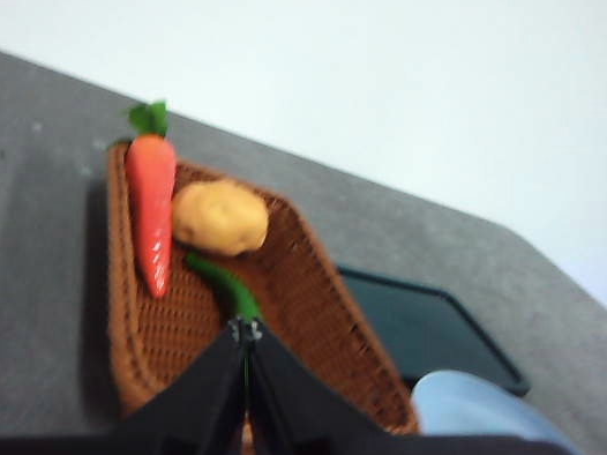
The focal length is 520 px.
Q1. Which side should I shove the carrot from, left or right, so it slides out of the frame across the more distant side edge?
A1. left

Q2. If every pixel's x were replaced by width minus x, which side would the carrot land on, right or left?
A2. right

